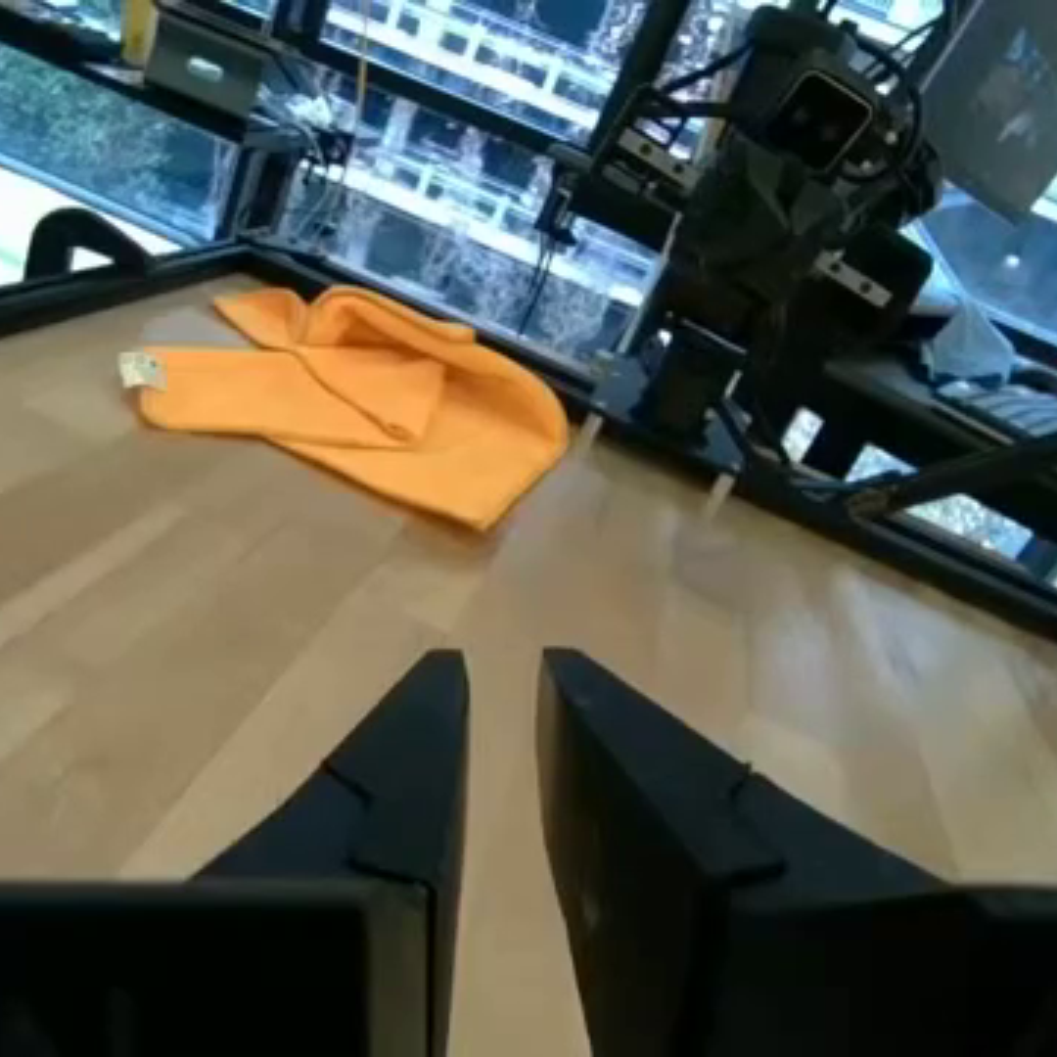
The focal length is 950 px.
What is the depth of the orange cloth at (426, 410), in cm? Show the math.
True size ≈ 21.6 cm
Endpoints: (234, 349), (562, 454)
Size in pixels = √((562 - 234)² + (454 - 349)²) = 344 px
Distance = focal length · true size / size in pixels = 950 · 21.6 / 344 = 59.7 cm
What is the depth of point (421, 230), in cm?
326.2
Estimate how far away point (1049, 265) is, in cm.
337.1
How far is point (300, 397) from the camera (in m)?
0.556
